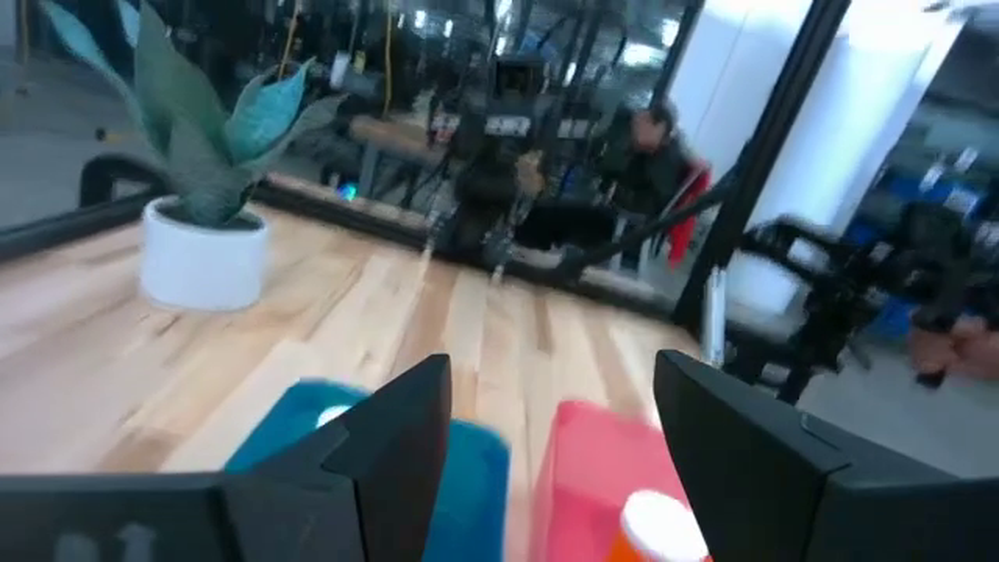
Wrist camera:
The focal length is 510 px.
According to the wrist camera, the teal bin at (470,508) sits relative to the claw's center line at 0.160 m down.
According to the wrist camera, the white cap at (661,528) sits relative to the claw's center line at 0.152 m down.
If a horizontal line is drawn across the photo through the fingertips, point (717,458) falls below it.
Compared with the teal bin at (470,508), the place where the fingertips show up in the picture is higher.
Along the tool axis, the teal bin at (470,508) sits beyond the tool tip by 0.128 m.
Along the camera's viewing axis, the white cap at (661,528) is 0.261 m out.
